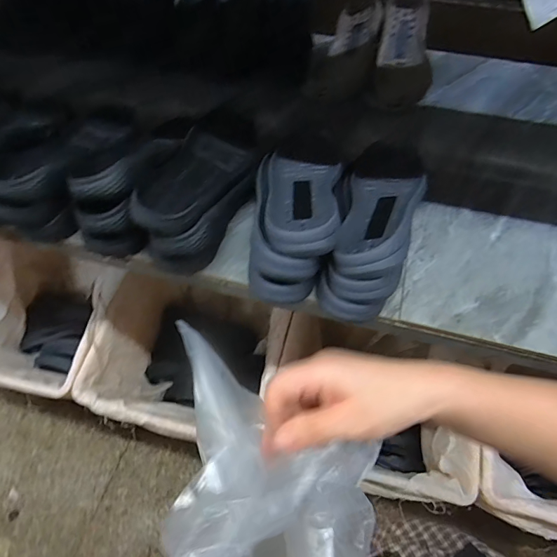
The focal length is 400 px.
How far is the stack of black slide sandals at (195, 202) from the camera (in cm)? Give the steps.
Edges: (255, 132), (146, 248)
True size ≈ 24.4 cm
Size in pixels = √((255 - 146)² + (248 - 132)²) = 159 px
Depth = focal length × true size / size in pixels = 400 × 24.4 / 159 = 61.4 cm
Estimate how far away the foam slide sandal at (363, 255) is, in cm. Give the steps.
Edges: (391, 178), (346, 321)
True size ≈ 20.6 cm
Size in pixels = √((391 - 346)² + (321 - 178)²) = 150 px
Depth = focal length × true size / size in pixels = 400 × 20.6 / 150 = 54.9 cm
